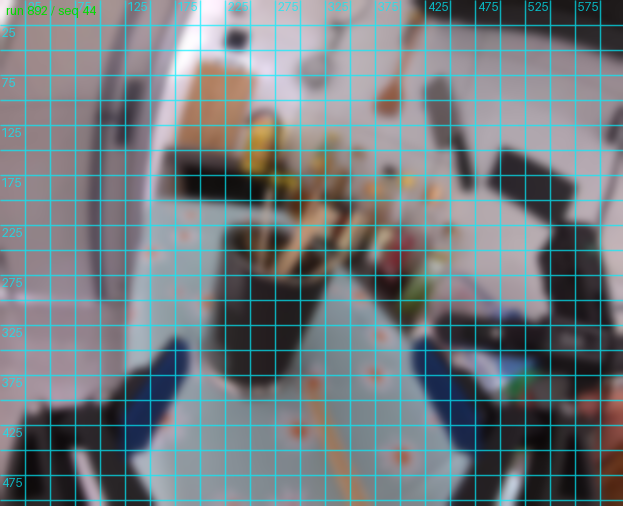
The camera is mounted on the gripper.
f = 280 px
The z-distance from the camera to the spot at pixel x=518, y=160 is 38.8 centimetres.
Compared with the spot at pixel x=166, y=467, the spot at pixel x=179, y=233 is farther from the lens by 35.7 centimetres.
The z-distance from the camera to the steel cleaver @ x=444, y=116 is 51.9 centimetres.
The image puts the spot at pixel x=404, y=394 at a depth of 35.2 centimetres.
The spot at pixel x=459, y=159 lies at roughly 49.0 centimetres from the camera.
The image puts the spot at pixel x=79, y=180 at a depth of 86.3 centimetres.
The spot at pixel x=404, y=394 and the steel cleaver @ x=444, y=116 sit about 56.1 centimetres from each other.
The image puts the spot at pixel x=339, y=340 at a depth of 41.9 centimetres.
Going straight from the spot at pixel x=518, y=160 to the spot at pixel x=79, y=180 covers 147.0 centimetres.
